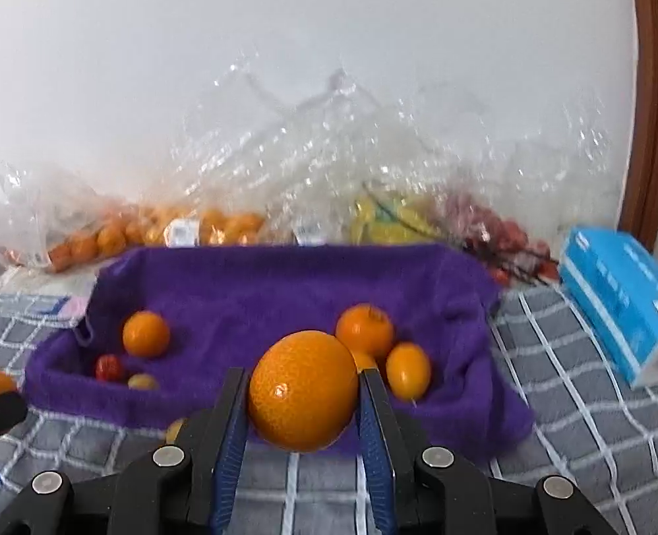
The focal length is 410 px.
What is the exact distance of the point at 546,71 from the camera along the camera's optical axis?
442 mm

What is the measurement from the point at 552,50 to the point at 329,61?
303 millimetres

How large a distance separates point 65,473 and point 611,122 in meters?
0.740

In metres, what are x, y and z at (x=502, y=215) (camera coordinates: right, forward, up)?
(0.202, 0.441, 0.061)

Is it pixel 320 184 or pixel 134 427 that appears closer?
pixel 134 427

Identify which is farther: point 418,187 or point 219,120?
point 219,120

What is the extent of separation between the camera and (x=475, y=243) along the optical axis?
0.407 meters

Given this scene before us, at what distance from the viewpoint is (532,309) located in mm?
343

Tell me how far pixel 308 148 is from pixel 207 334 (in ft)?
0.797

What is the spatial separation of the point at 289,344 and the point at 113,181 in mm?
549

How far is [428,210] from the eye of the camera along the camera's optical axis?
16.15 inches

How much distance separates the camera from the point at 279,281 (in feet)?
1.329

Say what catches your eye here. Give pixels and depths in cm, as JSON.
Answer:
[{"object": "smaller orange", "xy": [304, 389], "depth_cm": 10.4}]

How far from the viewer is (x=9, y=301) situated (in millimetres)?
388

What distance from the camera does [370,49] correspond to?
0.450 metres

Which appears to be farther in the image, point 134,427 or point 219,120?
point 219,120

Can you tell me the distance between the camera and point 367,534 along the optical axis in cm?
18.8

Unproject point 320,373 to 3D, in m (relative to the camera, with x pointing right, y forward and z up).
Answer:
(-0.002, 0.107, -0.029)
